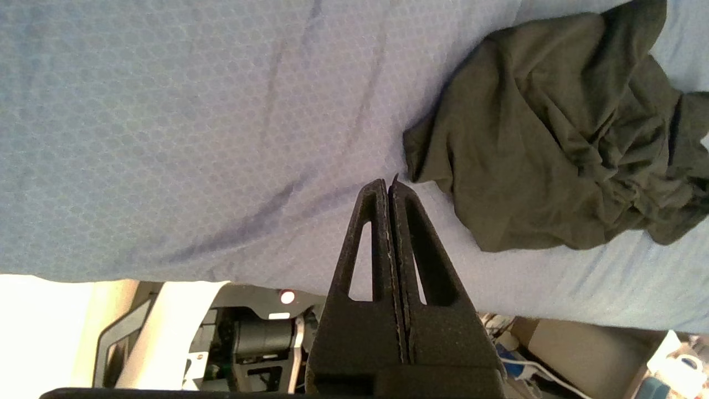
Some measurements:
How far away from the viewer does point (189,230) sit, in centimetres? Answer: 24.8 cm
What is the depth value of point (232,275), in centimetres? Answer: 30.7 cm
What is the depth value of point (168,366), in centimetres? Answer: 61.7 cm
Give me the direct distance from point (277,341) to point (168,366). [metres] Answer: 0.215 m
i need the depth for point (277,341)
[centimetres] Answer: 76.5 cm
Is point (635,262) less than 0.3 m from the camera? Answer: Nope
